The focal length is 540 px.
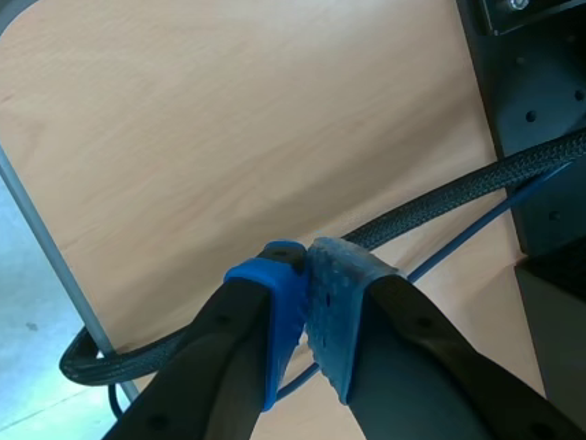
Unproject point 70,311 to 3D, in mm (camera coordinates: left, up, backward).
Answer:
(438, -181, -1025)

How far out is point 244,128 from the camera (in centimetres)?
27.1

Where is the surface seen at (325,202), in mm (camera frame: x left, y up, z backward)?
(-17, 9, -290)

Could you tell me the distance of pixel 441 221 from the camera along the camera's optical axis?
31.0cm

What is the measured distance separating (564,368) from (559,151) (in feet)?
0.441

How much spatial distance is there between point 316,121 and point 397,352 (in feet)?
0.660

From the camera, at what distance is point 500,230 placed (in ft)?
1.046

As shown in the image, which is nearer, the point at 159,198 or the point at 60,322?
the point at 159,198

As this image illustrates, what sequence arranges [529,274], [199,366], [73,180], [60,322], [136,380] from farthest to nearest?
[60,322], [529,274], [136,380], [73,180], [199,366]

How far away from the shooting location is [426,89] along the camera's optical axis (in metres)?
0.289

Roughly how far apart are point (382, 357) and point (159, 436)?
0.046 meters

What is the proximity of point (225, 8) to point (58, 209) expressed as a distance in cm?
12.6

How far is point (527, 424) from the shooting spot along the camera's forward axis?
0.069 metres

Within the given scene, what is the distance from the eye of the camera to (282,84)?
271mm

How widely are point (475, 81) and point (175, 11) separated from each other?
6.25 inches

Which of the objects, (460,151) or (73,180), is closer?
(73,180)

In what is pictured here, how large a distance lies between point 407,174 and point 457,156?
1.19 inches

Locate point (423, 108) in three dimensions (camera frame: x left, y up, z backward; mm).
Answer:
(-68, 58, -291)

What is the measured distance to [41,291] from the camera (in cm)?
100.5

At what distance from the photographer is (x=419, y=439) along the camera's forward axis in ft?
0.282

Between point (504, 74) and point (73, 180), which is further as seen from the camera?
point (504, 74)

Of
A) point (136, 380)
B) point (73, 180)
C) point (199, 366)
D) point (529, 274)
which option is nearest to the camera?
point (199, 366)

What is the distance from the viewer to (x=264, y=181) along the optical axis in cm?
28.0
